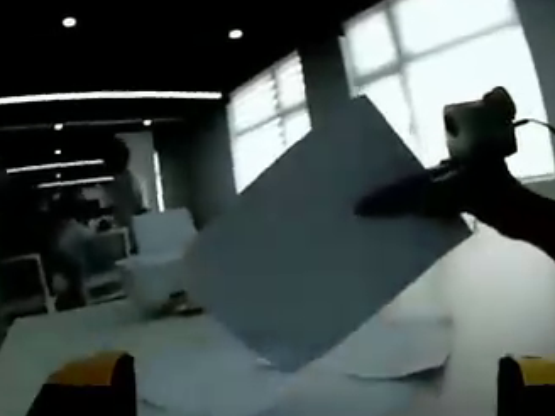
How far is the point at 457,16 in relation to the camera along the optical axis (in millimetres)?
2210

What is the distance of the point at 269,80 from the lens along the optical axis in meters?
4.229

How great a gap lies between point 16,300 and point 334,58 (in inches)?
137.01

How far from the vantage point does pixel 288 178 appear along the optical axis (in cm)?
36.9

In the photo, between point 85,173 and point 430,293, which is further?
point 85,173

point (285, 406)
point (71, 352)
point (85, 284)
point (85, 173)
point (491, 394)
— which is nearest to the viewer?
point (491, 394)

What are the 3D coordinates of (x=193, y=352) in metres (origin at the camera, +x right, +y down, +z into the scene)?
(-0.158, 0.266, 0.611)

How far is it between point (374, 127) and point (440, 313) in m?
0.430

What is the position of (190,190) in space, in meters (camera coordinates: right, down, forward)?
(-1.575, -0.313, 6.328)

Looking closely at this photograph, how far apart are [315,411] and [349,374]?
0.097m

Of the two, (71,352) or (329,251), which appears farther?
(71,352)

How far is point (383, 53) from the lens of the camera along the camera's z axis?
285.2 centimetres

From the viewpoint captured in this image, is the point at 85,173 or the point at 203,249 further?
the point at 85,173

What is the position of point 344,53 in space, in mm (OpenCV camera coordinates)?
(631, -1506, 3206)

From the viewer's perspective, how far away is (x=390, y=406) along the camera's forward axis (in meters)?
0.350

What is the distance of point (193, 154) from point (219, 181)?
979mm

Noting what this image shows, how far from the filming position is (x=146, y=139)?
579.2 cm

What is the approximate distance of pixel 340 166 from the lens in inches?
14.23

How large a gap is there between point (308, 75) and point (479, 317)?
3504 millimetres

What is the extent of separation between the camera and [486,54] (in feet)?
6.866

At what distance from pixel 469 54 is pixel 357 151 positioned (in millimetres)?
2520

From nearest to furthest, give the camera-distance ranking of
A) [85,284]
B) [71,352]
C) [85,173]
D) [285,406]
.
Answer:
[285,406]
[71,352]
[85,284]
[85,173]

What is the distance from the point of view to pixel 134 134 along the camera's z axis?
5663 mm
